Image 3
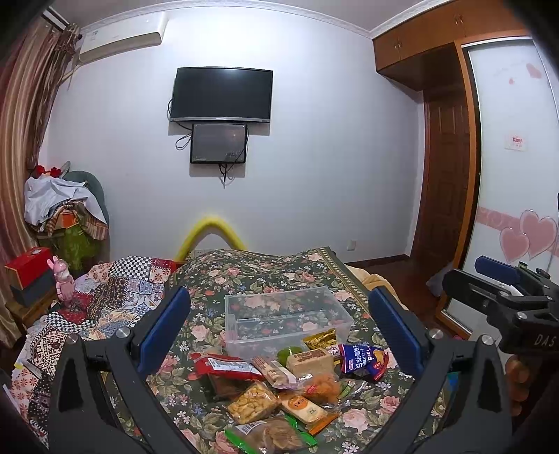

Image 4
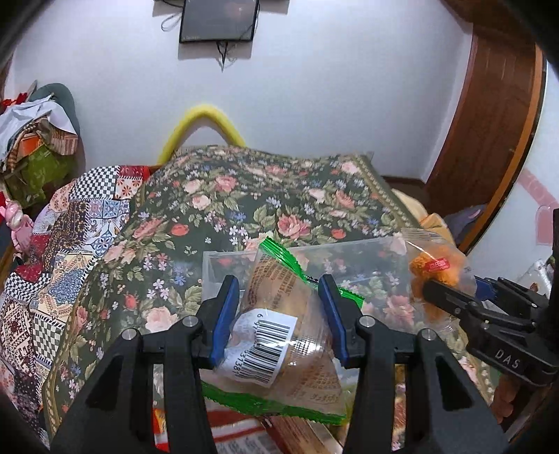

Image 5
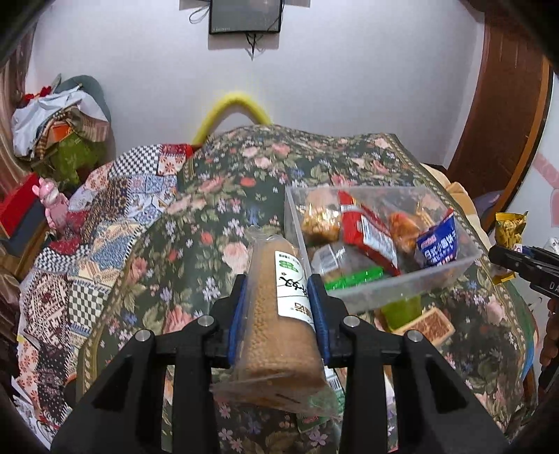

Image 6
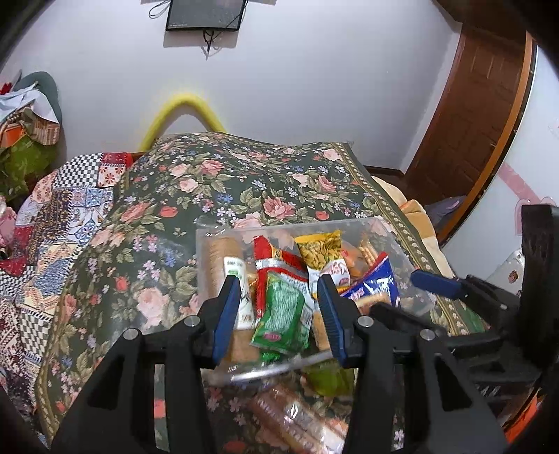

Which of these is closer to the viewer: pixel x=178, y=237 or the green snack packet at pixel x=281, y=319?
The green snack packet at pixel x=281, y=319.
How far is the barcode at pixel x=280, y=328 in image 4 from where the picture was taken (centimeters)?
8.2 centimeters.
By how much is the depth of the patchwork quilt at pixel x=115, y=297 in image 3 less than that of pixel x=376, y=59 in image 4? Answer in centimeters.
30.0 centimeters.
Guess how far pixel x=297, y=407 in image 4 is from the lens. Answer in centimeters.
7.0 centimeters.
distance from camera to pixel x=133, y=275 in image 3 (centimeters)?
81.9 centimeters.
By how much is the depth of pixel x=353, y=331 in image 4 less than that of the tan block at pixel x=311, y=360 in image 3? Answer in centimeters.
22.8 centimeters.
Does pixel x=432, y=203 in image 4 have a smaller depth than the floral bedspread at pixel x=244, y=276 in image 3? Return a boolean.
False
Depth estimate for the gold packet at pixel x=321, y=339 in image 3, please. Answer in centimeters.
35.9 centimeters.
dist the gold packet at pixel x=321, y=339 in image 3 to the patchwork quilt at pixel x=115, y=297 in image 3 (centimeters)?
89.8 centimeters.
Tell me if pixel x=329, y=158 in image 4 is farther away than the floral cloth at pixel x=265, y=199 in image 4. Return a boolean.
True
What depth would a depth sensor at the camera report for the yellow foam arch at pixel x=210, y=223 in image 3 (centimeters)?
153.1 centimeters.
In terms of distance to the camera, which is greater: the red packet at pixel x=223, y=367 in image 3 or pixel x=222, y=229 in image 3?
Pixel x=222, y=229 in image 3.
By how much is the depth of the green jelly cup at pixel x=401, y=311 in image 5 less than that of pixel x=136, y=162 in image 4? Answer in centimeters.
94.5 centimeters.
